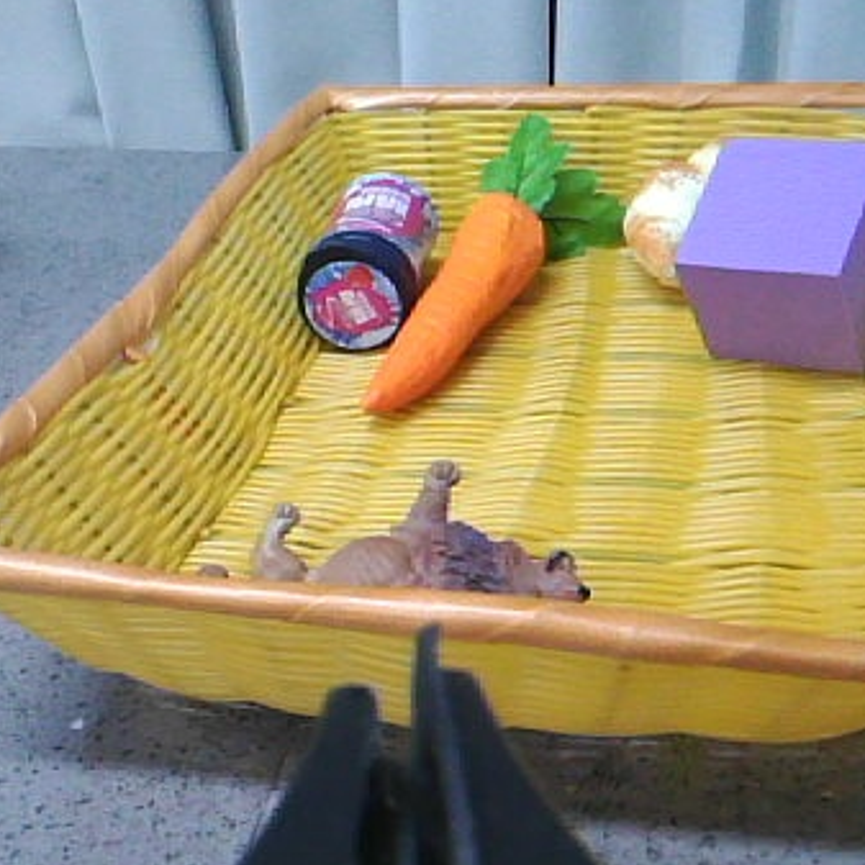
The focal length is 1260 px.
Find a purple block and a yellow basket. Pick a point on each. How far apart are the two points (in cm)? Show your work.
Purple block: at (791, 245), depth ≈ 44.1 cm
Yellow basket: at (820, 553), depth ≈ 39.0 cm
Offset across the image ≈ 10.3 cm
Depth offset = 44.1 − 39.0 = 5.1 cm
Total distance = √(offset across the image² + depth offset²) = √(10.3² + 5.1²) = 11.5 cm
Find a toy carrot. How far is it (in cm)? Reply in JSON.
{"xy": [540, 211], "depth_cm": 56.7}
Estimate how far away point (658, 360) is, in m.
0.500
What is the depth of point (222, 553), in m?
0.408
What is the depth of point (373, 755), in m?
0.097
